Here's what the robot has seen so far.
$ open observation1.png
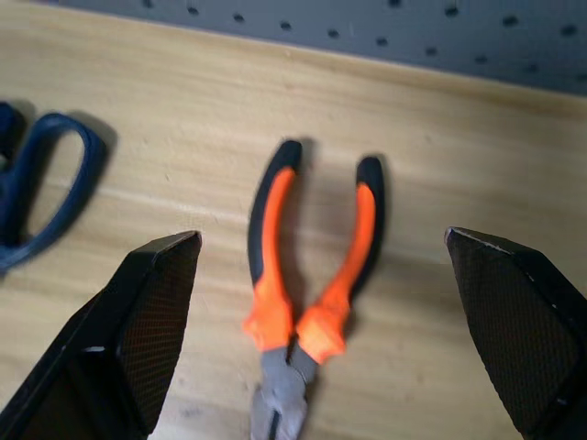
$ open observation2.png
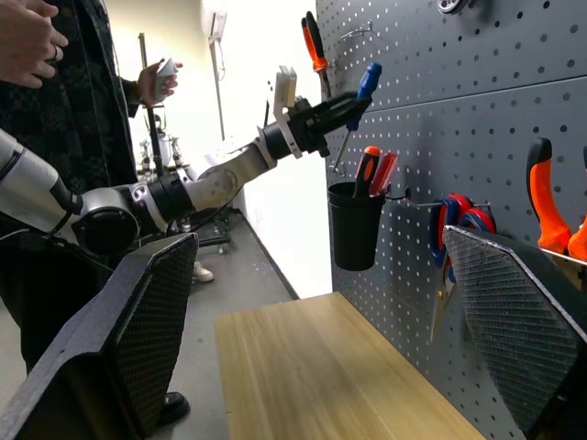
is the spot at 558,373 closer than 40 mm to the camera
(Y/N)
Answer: N
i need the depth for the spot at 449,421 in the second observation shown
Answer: 440 mm
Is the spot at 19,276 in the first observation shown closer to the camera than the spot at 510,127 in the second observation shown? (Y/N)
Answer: Y
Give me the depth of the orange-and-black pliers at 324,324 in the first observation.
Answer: 152 mm
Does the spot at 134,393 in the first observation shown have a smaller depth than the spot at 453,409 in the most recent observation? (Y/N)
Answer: Y
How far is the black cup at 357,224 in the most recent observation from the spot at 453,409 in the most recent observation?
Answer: 265 mm
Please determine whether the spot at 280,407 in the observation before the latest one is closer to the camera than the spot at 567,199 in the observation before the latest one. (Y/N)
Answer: Y
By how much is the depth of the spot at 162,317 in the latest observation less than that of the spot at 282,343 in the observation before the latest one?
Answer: 75 mm
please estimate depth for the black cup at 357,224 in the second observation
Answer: 507 mm
